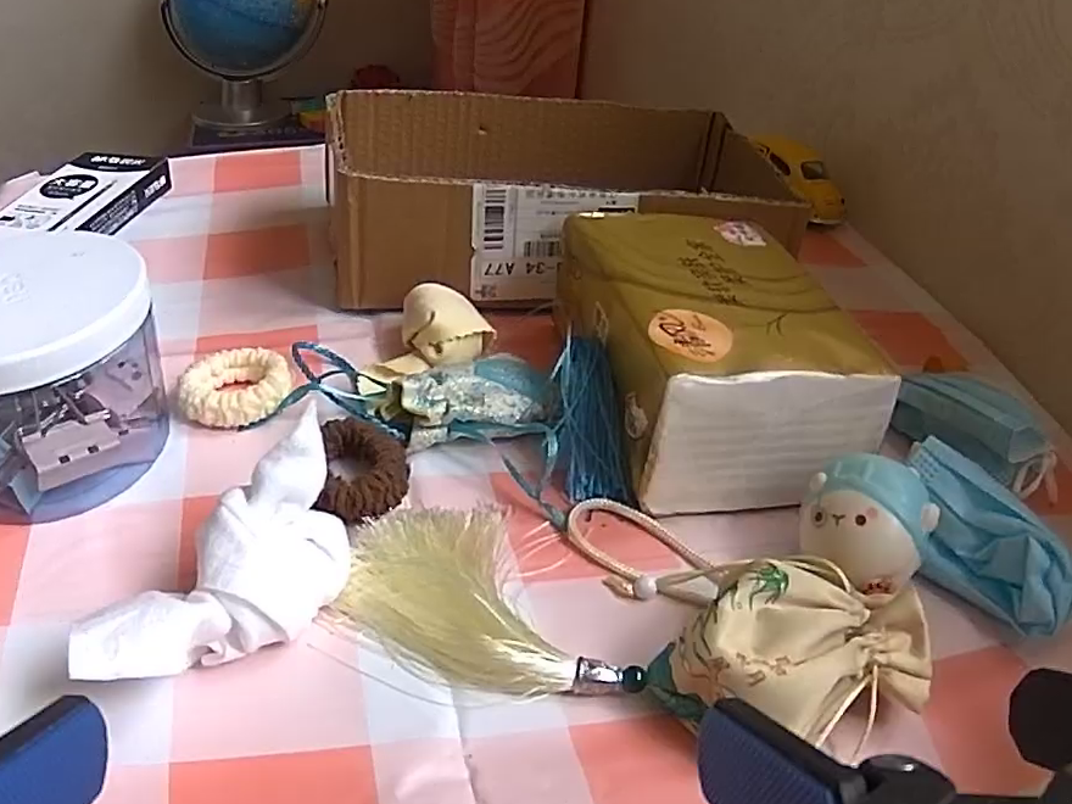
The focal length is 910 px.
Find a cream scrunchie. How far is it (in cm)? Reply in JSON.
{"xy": [234, 390], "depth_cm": 37.4}
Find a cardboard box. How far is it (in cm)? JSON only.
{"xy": [445, 186], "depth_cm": 37.6}
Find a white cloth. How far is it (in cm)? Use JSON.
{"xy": [275, 559], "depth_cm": 25.9}
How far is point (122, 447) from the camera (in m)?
0.321
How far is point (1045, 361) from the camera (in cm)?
38.9
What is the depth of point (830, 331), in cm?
30.5
